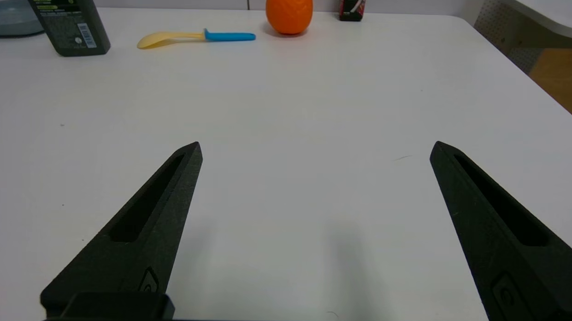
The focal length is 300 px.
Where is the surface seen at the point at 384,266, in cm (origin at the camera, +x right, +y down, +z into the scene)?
(6.4, 6.9, 19.2)

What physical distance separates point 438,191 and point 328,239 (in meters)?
0.104

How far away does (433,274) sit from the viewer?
18.8 centimetres

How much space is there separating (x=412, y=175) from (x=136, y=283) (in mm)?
234

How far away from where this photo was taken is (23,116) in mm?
318

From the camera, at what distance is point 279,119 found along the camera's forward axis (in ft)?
1.026

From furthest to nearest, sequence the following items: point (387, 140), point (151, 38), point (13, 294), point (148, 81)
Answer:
point (151, 38) → point (148, 81) → point (387, 140) → point (13, 294)

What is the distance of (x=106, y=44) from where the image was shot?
430 millimetres

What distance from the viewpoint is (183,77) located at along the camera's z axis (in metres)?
0.380

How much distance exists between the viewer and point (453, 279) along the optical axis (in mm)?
185

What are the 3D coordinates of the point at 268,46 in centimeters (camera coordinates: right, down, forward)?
(-2.5, -17.2, 45.1)

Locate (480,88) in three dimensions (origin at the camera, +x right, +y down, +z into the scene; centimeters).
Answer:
(23.9, -8.9, 36.1)

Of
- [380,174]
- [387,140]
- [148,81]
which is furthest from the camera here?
[148,81]

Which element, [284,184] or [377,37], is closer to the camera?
[284,184]

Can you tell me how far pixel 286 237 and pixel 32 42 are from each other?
0.518 meters

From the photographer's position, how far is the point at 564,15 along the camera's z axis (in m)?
0.470

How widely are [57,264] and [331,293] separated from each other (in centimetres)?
17.7

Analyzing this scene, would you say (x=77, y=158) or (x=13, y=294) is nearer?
(x=13, y=294)

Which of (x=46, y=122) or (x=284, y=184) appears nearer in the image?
(x=284, y=184)

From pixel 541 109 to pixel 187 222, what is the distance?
0.387 m

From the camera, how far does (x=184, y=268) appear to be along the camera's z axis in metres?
0.192

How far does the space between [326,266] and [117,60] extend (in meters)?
0.403

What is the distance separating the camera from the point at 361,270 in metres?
0.190
